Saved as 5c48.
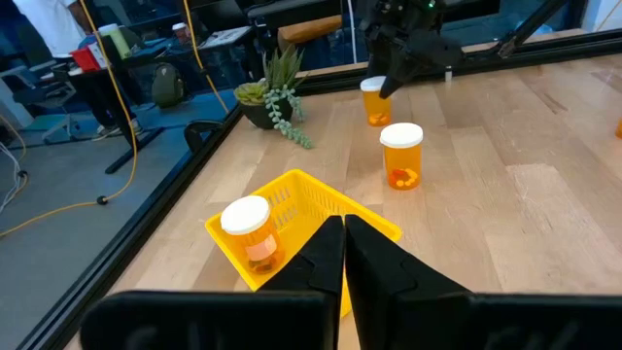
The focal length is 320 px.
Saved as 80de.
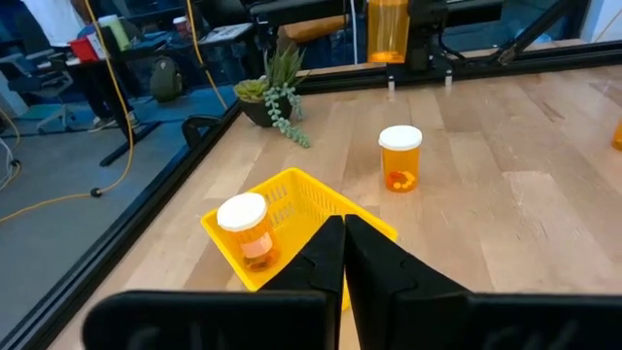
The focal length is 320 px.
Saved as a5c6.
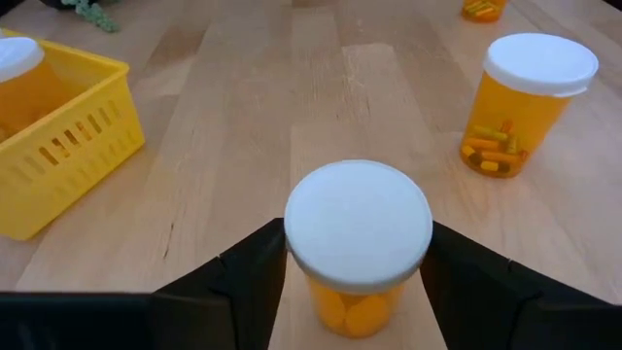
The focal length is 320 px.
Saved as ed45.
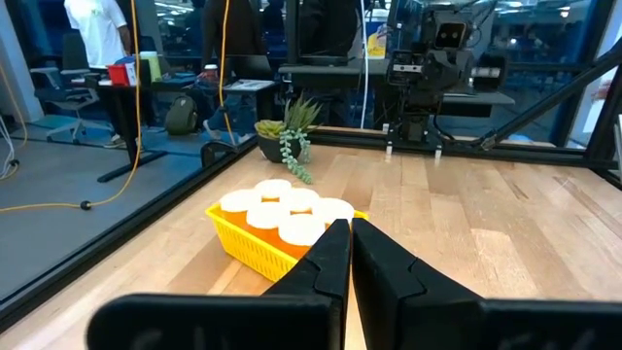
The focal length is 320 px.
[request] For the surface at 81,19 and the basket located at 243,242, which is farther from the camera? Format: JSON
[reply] {"value": "surface at 81,19"}
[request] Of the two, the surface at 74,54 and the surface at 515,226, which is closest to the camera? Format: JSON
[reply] {"value": "surface at 515,226"}
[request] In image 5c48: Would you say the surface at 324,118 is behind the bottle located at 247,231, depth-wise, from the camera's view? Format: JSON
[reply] {"value": true}
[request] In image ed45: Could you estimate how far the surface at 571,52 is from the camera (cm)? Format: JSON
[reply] {"value_cm": 262.1}
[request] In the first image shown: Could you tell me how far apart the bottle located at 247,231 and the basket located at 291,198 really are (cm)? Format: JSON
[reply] {"value_cm": 8.8}
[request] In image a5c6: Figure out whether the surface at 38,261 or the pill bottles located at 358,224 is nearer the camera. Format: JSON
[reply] {"value": "pill bottles located at 358,224"}
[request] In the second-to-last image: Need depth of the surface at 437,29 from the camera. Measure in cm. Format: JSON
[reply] {"value_cm": 30.9}
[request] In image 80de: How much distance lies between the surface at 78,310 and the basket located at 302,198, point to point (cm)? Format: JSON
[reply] {"value_cm": 24.8}
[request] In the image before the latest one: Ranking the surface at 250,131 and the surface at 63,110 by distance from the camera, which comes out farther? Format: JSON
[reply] {"value": "surface at 250,131"}
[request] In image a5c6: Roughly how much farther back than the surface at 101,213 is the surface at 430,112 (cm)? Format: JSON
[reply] {"value_cm": 4.2}
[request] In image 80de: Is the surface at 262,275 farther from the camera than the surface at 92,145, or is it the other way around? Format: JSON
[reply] {"value": "surface at 92,145"}
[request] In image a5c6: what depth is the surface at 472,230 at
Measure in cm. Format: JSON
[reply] {"value_cm": 16.4}
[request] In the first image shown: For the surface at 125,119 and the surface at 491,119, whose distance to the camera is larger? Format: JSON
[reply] {"value": "surface at 125,119"}
